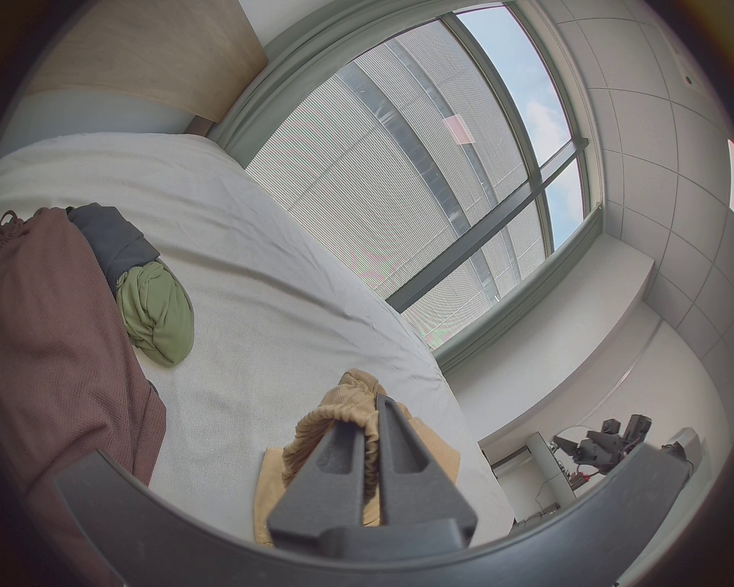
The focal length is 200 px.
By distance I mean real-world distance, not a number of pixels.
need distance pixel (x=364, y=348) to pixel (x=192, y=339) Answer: 48.7cm
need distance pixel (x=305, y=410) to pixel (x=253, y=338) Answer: 14.9cm
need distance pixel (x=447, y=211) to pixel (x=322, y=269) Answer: 101.1cm
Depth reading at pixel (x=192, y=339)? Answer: 20.1cm
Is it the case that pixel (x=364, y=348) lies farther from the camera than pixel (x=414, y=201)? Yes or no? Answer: no
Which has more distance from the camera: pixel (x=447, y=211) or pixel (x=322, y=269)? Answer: pixel (x=447, y=211)
